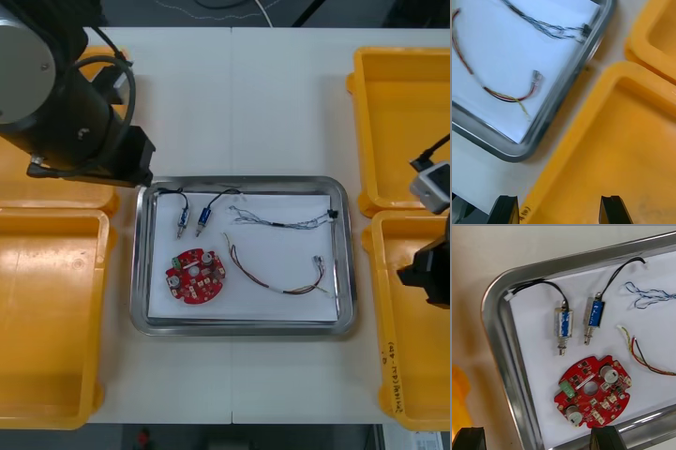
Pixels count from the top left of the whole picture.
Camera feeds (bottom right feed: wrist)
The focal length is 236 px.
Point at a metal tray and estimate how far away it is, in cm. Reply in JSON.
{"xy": [512, 377], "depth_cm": 23.2}
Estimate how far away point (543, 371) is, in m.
0.266
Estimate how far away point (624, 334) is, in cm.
27.6
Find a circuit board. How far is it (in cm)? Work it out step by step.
Location: (594, 399)
Opposite edges: (564, 416), (623, 368)
Apparent size = sqrt((623 - 564)^2 + (416 - 368)^2) = 76 px
Actual size ≈ 9.1 cm
Depth = focal length * actual size / apparent size = 236 * 9.1 / 76 = 28.3 cm
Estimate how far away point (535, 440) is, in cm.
28.1
